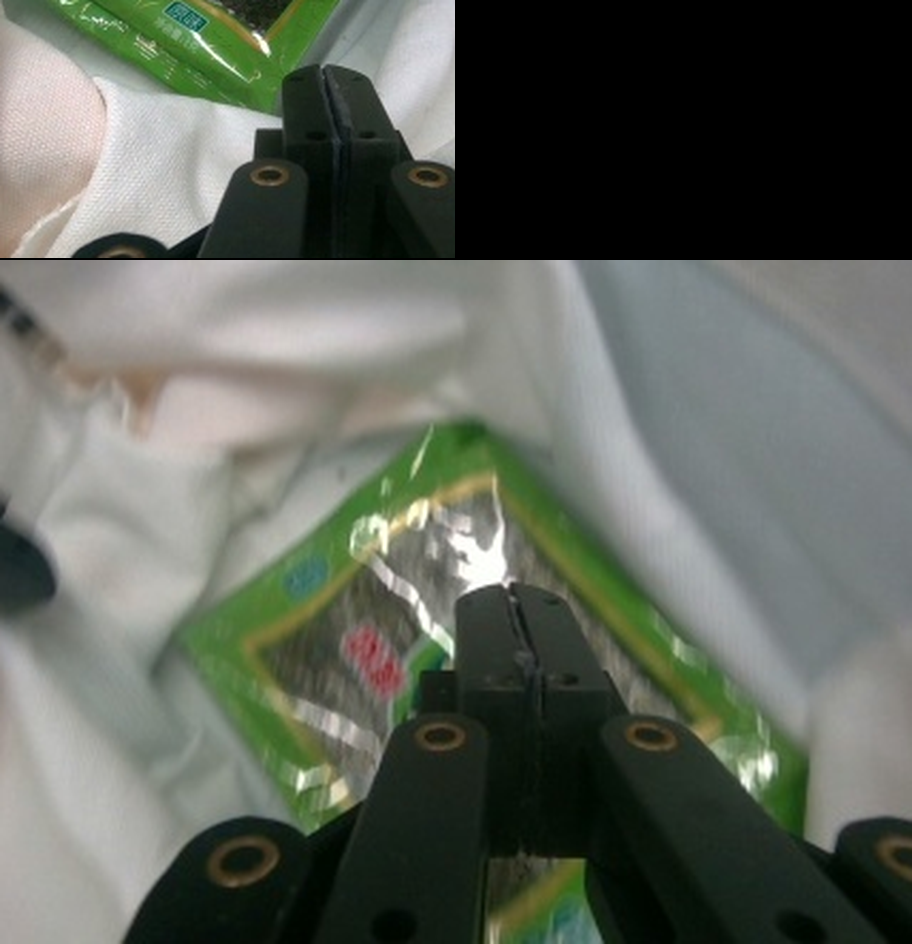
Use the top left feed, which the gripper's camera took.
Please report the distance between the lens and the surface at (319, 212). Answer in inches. 3.3
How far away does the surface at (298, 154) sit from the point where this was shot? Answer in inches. 3.3
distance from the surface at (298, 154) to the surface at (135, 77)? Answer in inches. 3.5
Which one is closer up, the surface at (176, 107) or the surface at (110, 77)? surface at (176, 107)
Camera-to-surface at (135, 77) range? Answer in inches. 6.3
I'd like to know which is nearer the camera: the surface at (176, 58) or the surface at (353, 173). surface at (353, 173)
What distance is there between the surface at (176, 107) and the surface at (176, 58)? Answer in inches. 1.0
